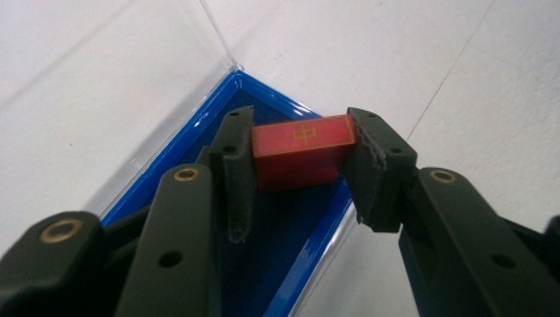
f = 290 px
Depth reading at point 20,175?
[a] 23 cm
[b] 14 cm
b
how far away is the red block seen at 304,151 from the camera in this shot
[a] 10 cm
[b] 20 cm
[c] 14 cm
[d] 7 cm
a
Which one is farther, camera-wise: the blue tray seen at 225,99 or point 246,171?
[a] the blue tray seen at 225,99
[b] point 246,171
a
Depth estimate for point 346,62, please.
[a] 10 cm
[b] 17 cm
b
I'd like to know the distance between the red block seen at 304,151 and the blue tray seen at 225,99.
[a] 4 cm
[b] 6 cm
b
